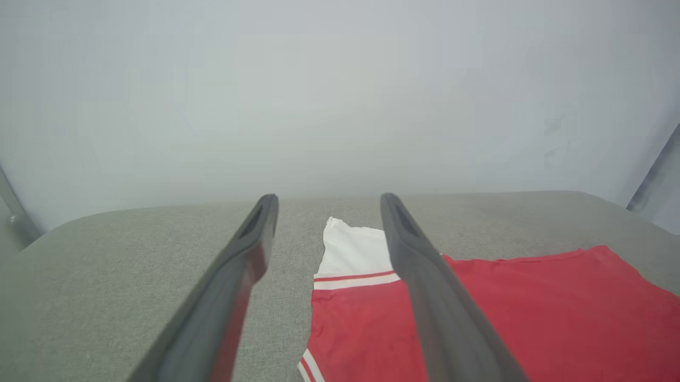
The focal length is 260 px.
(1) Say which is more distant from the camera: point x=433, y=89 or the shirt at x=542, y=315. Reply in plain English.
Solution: Between point x=433, y=89 and the shirt at x=542, y=315, the more distant from the lens is point x=433, y=89.
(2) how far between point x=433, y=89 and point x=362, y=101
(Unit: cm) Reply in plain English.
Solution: The distance of point x=433, y=89 from point x=362, y=101 is about 17.3 cm.
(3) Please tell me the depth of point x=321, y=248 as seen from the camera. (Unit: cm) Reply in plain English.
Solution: The distance from the camera to point x=321, y=248 is 35.4 cm.
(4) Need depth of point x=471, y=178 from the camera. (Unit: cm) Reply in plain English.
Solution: Seen from the camera, point x=471, y=178 lies at a depth of 75.3 cm.
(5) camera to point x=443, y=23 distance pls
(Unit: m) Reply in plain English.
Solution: In camera coordinates, point x=443, y=23 has a depth of 0.553 m.
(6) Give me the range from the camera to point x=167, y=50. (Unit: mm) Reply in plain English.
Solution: Point x=167, y=50 lies at roughly 498 mm from the camera.
